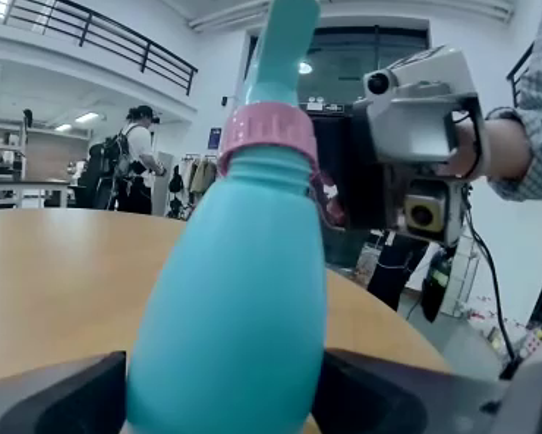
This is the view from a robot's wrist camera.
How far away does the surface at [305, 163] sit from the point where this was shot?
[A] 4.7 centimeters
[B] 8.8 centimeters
B
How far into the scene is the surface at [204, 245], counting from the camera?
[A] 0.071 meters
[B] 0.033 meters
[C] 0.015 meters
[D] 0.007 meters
A
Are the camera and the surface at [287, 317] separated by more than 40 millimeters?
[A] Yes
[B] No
A
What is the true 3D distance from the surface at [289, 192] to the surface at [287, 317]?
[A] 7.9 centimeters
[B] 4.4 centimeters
B
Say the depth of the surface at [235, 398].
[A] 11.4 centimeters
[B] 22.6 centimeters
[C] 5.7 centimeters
C
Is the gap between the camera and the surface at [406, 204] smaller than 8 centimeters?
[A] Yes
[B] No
B
